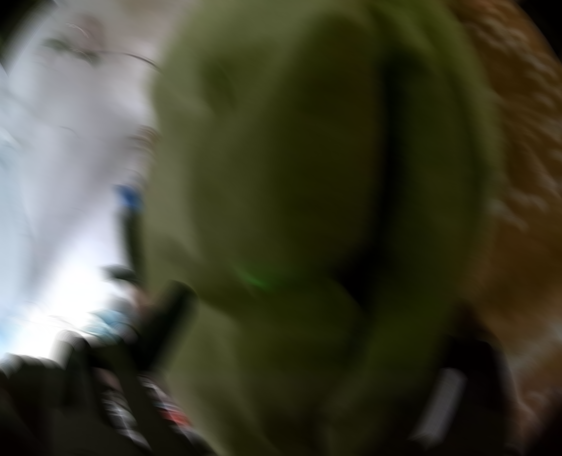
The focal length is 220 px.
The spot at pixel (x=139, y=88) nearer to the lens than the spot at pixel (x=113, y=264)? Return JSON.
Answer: {"estimate": true}
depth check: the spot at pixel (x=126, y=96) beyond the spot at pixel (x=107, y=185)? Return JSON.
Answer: {"estimate": false}
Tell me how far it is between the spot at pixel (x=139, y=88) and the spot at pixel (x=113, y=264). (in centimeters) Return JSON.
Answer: {"estimate_cm": 112.5}
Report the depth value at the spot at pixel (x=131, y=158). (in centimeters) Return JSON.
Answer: {"estimate_cm": 115.7}
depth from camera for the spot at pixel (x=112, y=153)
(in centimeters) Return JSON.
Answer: {"estimate_cm": 107.7}
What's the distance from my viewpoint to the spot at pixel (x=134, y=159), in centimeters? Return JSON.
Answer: {"estimate_cm": 116.6}
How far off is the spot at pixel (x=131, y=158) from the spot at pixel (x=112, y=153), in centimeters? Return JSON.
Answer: {"estimate_cm": 16.3}
